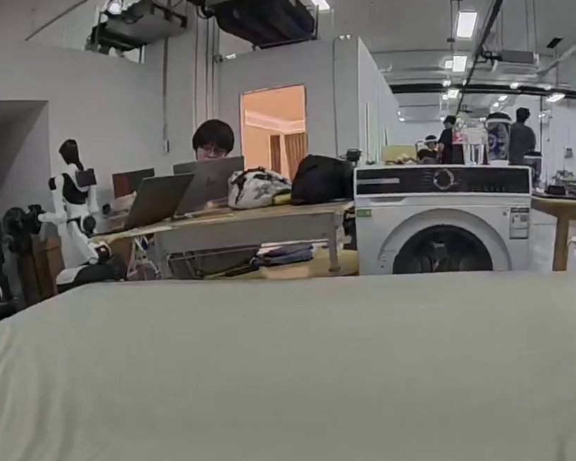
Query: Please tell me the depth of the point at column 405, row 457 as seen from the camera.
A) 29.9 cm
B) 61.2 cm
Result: A)
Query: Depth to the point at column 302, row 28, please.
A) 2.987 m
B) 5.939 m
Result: B)
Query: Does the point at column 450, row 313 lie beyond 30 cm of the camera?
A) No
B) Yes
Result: B)
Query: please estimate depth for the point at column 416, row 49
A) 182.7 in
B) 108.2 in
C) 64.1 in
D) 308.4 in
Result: D)
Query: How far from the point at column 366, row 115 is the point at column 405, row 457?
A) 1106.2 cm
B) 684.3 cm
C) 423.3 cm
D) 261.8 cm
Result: B)
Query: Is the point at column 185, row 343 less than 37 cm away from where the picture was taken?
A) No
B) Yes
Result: A)
